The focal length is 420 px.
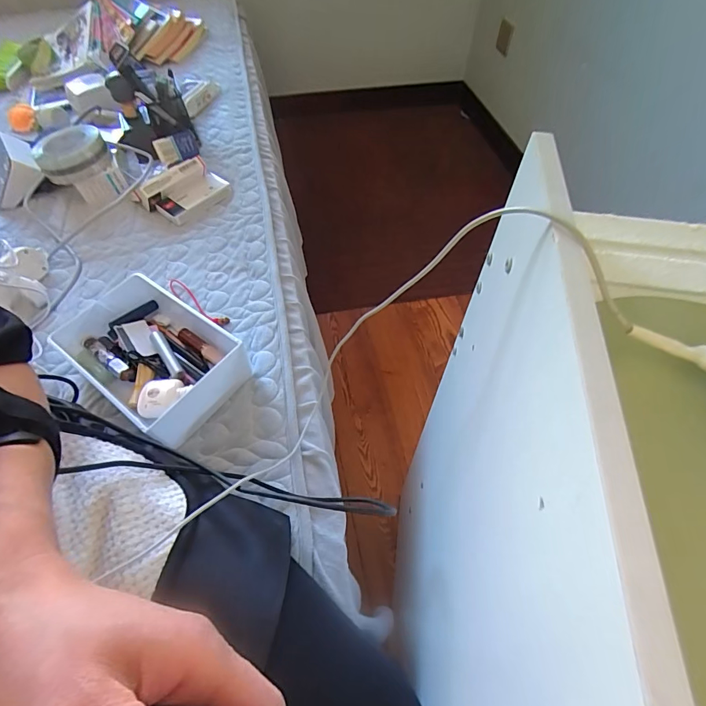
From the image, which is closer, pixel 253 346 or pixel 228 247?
pixel 253 346

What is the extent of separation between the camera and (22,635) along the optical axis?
142mm

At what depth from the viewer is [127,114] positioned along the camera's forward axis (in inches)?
32.46

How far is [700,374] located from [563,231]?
0.327 ft

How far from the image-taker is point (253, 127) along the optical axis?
0.90 meters

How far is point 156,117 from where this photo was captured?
0.83m

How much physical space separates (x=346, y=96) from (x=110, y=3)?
2.946 feet

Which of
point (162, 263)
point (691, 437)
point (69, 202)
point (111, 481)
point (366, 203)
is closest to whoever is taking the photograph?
point (691, 437)

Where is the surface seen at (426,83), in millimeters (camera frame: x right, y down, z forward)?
(315, -1160, 1789)

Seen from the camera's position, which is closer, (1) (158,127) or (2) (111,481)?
(2) (111,481)

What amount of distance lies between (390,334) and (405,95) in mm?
1266

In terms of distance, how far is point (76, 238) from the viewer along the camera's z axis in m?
0.72

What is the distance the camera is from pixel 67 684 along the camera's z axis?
0.426 feet

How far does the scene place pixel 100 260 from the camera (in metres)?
0.70

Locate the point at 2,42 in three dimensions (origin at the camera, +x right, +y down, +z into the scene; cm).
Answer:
(-96.4, -85.2, 114.2)

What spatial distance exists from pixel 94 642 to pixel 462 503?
29.4 centimetres

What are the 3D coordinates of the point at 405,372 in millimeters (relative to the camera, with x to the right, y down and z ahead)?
(139, 51, 1095)

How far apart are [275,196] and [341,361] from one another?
454 millimetres

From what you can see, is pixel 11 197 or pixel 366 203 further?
pixel 366 203

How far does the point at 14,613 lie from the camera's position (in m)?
0.15

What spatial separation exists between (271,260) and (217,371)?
0.25 metres

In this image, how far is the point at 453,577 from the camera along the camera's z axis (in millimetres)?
368

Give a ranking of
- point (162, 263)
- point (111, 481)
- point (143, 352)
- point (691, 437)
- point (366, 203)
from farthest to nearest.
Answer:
point (366, 203) > point (162, 263) > point (143, 352) > point (111, 481) > point (691, 437)
